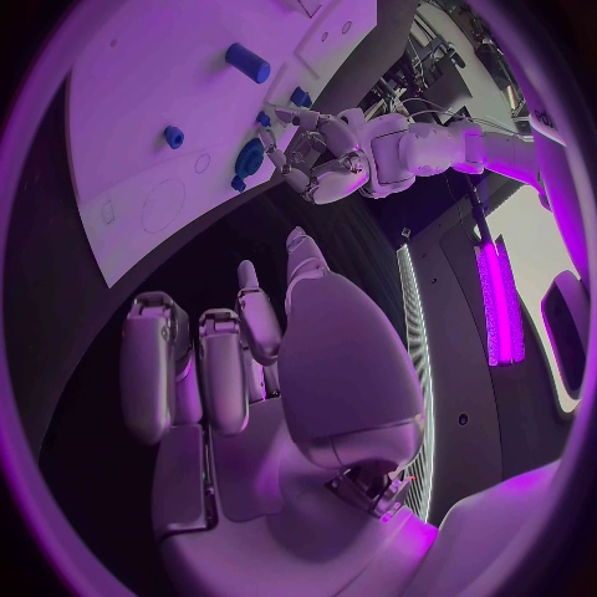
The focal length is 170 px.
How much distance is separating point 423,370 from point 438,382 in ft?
0.681

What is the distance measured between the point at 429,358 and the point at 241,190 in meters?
2.160

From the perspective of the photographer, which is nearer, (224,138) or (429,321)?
(224,138)

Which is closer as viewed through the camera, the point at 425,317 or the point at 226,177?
the point at 226,177

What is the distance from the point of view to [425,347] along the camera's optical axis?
1595 millimetres

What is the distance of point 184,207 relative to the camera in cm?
19.1

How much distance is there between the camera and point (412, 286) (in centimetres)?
222.9

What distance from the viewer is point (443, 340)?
137.0cm

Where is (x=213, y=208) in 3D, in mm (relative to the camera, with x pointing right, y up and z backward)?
(-143, 128, -263)

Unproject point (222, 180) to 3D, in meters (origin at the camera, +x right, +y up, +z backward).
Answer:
(-0.113, 0.149, -0.228)

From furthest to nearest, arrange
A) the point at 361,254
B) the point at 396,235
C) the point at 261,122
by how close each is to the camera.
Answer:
the point at 396,235 → the point at 361,254 → the point at 261,122

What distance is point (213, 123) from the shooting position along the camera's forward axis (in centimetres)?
13.2

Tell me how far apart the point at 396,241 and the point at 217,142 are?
346.4cm

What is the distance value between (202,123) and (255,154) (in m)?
0.121

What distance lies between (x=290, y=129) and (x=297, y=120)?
117mm

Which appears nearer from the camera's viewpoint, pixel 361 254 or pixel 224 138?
pixel 224 138

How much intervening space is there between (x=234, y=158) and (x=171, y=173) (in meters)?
0.109

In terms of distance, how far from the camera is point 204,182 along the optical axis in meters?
0.193

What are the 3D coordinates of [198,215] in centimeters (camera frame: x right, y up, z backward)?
(-15.5, 10.7, -23.5)

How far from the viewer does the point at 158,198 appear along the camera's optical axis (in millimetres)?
139

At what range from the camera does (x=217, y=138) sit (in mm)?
154

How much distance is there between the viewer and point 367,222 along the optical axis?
6.924 feet

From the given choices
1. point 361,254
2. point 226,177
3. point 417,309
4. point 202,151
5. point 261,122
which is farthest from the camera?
point 417,309
